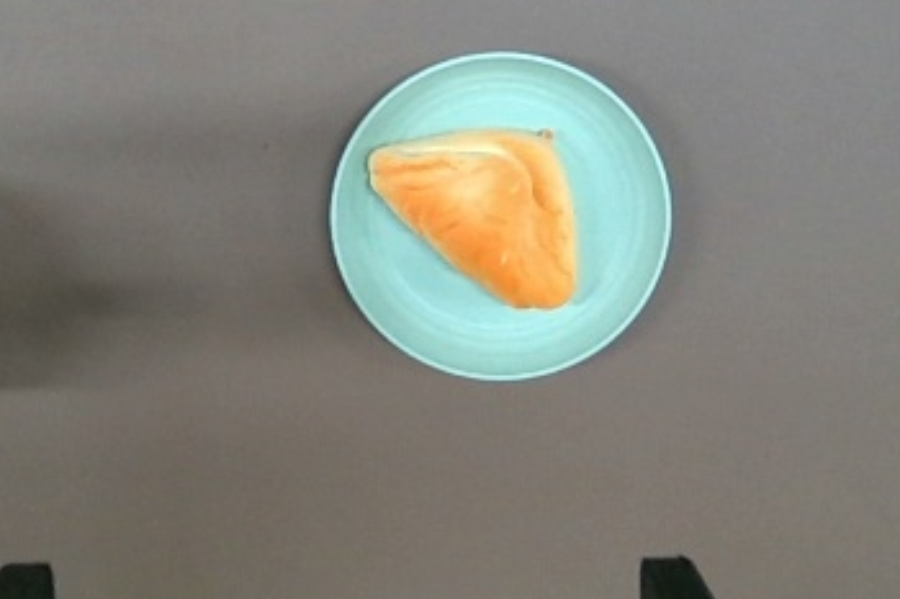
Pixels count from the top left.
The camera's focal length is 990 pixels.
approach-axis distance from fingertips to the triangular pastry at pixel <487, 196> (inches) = 16.2
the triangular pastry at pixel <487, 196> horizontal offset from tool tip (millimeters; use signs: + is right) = +45
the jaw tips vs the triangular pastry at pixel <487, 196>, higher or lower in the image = lower
